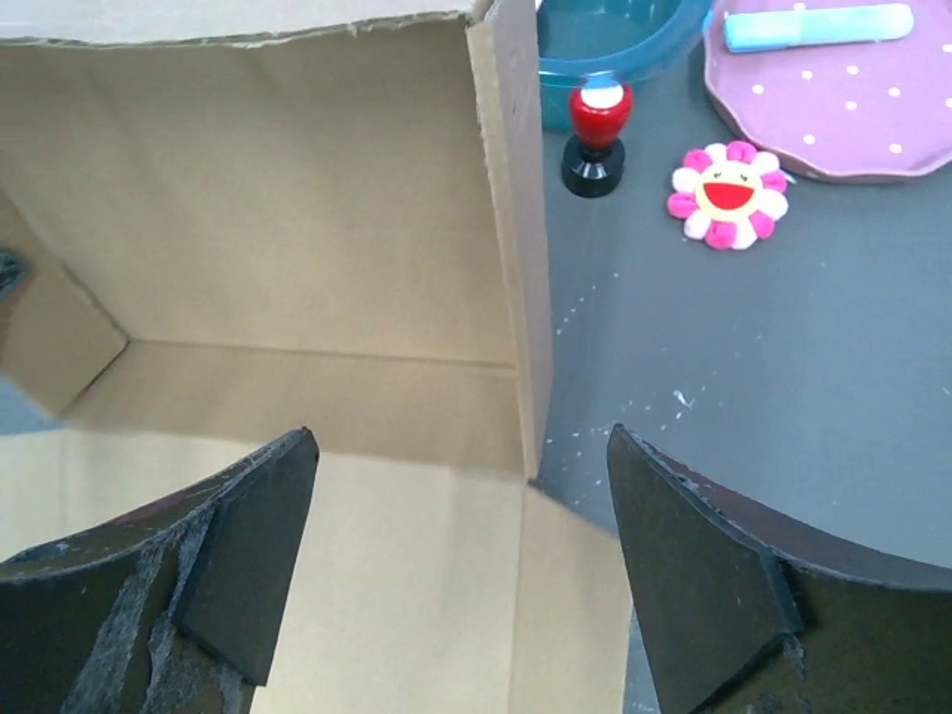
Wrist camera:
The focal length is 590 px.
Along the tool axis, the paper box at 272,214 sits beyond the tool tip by 13 centimeters.
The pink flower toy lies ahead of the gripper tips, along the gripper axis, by 23 centimeters.
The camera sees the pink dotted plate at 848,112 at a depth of 38 centimeters.
